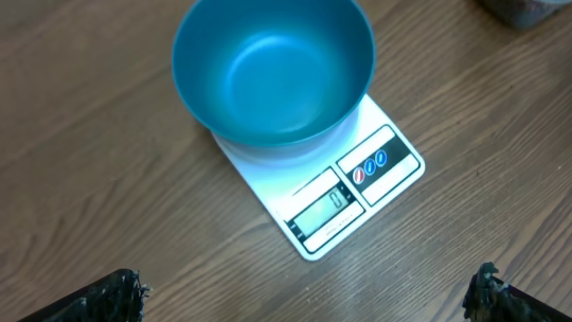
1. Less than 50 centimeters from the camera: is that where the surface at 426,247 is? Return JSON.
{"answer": true}
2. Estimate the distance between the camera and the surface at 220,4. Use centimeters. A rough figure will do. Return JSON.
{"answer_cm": 32}
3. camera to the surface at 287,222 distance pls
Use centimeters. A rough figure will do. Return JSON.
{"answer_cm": 32}
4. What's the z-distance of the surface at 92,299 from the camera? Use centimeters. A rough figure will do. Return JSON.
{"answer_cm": 8}
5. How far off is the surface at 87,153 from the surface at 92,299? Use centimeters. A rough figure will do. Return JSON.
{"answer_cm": 35}
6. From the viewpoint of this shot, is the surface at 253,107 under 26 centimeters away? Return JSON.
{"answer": false}
